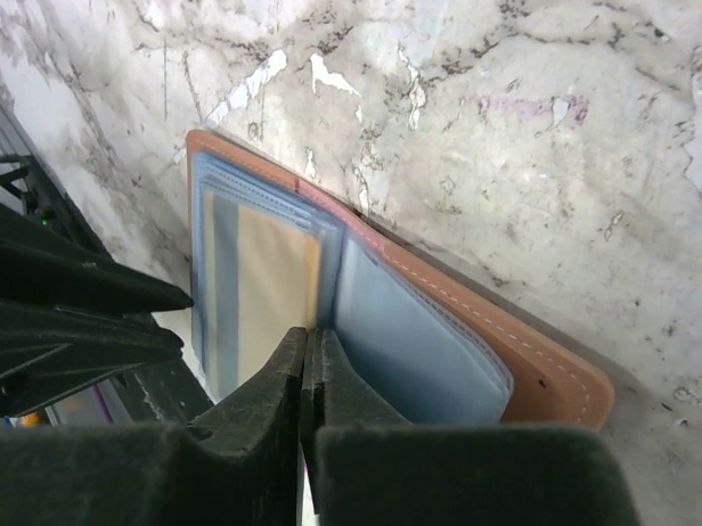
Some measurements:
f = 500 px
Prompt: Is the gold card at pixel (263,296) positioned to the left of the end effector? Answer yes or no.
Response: Yes.

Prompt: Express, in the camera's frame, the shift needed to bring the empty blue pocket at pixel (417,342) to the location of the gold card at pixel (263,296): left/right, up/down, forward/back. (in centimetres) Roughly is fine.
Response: 4 left / 1 up / 4 forward

